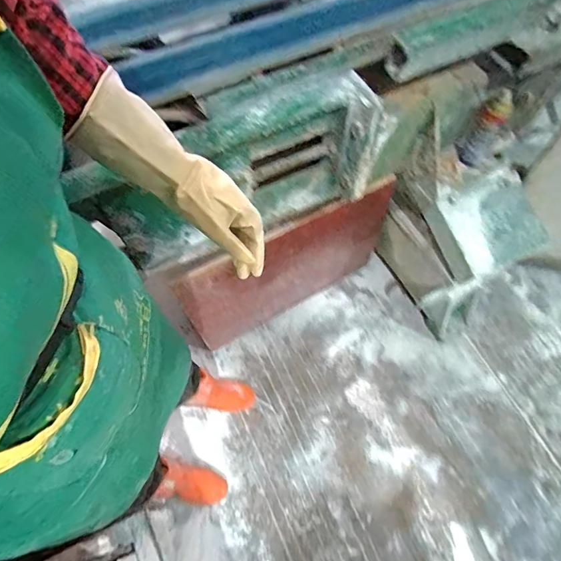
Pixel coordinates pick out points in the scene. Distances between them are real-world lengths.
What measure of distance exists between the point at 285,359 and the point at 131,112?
2.859ft

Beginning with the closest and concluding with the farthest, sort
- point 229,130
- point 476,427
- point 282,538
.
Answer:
point 229,130
point 282,538
point 476,427

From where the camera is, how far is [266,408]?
108.9 cm

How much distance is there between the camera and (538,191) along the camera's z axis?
94.0 centimetres

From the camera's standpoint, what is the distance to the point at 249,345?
1.172 meters

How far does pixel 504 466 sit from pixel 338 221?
0.794 m

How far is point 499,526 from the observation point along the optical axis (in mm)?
911

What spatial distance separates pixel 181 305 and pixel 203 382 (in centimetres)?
21.6

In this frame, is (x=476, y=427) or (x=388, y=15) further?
(x=476, y=427)

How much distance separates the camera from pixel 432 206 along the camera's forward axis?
980 mm

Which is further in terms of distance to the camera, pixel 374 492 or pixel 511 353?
pixel 511 353

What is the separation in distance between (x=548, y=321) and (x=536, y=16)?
0.816m

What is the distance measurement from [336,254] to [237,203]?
644mm

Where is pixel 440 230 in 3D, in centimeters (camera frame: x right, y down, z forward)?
(40.8, -12.4, 98.8)

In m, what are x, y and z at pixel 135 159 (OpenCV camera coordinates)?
(-0.144, -0.119, 0.412)

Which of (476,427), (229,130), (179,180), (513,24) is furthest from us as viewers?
(476,427)

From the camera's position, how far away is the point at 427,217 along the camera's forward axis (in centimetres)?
100.9

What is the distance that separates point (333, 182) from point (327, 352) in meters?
0.531

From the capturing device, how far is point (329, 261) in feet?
3.590

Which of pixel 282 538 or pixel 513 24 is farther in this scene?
pixel 282 538

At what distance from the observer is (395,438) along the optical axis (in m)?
1.029

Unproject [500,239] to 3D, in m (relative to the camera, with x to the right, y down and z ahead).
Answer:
(0.547, -0.100, 0.954)

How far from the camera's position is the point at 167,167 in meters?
0.427
